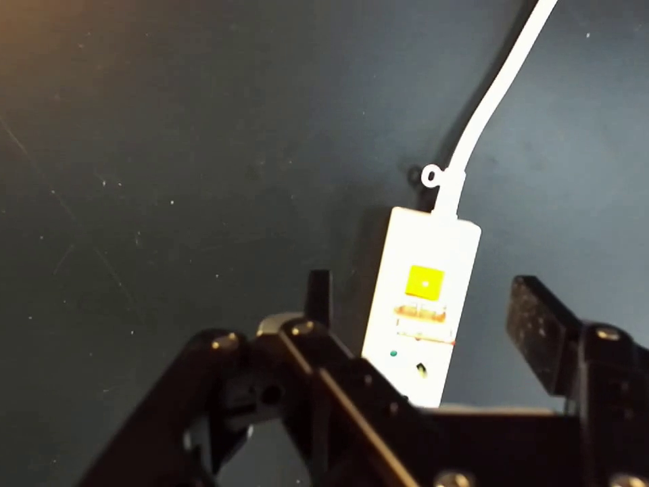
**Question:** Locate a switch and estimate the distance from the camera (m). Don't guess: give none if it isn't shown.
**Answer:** [424, 283], 0.320 m

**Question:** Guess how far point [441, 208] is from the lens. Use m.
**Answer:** Roughly 0.321 m

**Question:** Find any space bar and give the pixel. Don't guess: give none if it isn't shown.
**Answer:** none

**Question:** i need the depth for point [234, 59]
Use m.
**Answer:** Roughly 0.316 m

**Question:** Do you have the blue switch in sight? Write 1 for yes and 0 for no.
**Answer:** 0

